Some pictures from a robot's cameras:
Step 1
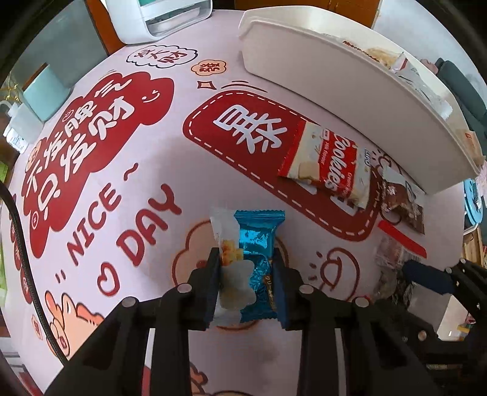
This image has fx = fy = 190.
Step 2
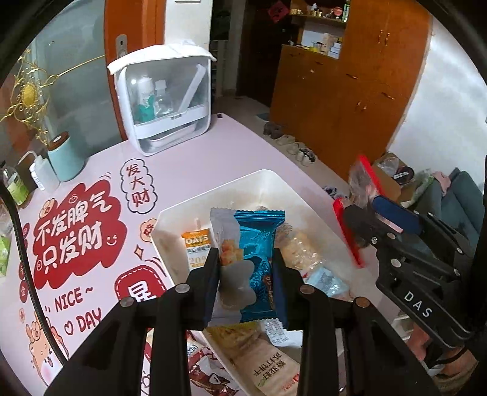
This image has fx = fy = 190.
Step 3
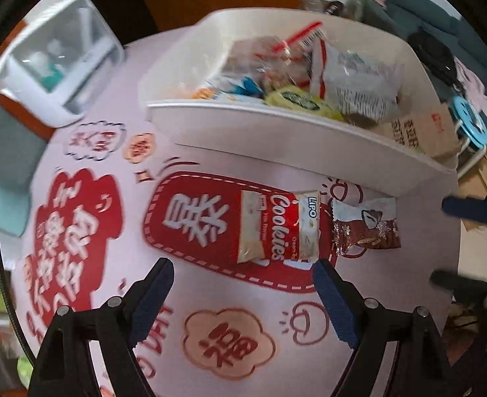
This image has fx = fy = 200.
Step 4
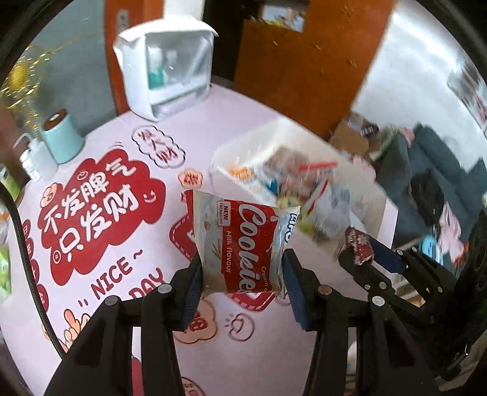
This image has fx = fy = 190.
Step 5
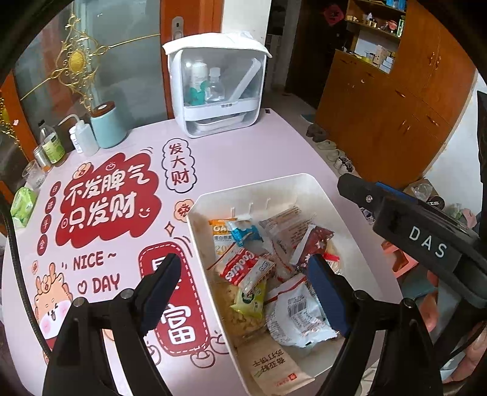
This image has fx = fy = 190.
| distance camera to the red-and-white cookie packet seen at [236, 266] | 263 millimeters |
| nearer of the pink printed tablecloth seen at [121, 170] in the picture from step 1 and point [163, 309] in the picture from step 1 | point [163, 309] in the picture from step 1 |
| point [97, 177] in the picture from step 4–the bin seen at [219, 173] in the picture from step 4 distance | 306 millimeters |
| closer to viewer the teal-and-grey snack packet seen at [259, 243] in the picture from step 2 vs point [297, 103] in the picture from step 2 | the teal-and-grey snack packet seen at [259, 243] in the picture from step 2 |
